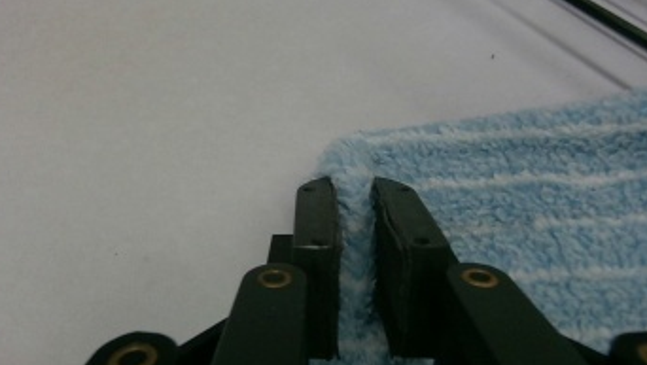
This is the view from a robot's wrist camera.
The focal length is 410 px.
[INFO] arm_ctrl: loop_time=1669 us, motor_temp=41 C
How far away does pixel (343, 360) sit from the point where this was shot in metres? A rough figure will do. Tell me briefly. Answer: Around 0.09 m.
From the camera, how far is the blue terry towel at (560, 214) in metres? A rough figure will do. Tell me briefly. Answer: Roughly 0.11 m from the viewpoint.
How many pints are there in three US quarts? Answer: There are six pints in three US quarts.
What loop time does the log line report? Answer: The log line reports a loop time of 1669 us.
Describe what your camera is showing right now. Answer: My black gripper fingers are on either side of the edge of a fluffy light blue cloth with white stripes. The cloth lies on a plain, pale surface that fills most of the view. A dark, thin bar-like shape is partly visible in the top right corner.
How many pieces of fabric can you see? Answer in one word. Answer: One
